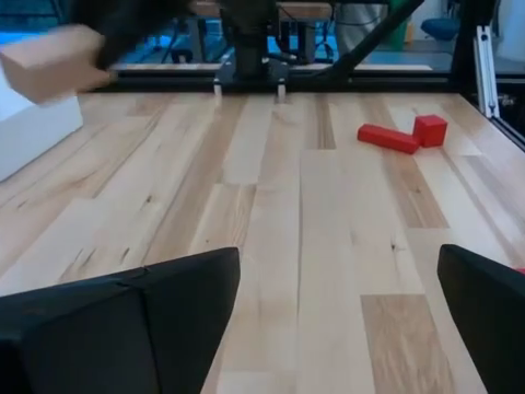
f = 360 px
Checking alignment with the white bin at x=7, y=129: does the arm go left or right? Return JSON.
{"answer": "left"}
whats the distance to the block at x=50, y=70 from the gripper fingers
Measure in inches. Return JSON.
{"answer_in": 9.0}
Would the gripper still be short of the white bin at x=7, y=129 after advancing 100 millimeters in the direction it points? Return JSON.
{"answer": true}
